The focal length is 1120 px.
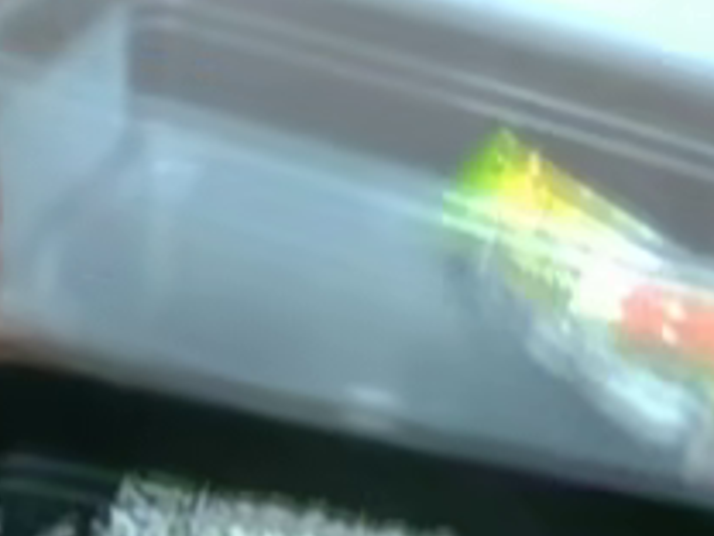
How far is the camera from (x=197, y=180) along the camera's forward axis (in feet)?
1.062

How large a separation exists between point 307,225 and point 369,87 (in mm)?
127

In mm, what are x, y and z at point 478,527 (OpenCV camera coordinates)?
(37, 78, 335)

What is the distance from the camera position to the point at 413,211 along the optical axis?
30.4cm

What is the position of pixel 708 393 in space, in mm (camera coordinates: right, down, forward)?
(111, 40, 345)

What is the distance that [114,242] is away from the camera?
35.9 cm

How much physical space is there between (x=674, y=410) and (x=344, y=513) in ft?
0.362

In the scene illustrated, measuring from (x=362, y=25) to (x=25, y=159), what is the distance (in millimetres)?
140

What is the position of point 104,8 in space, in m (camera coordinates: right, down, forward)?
(-0.088, -0.091, 0.398)

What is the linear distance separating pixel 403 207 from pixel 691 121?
0.148m

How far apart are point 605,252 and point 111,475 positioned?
0.527 feet

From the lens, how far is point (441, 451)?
0.334m

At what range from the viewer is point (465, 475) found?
33.3 cm

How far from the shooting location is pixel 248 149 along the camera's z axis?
1.011 feet

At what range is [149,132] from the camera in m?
0.317

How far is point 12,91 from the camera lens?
32.5 cm

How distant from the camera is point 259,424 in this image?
1.104 ft
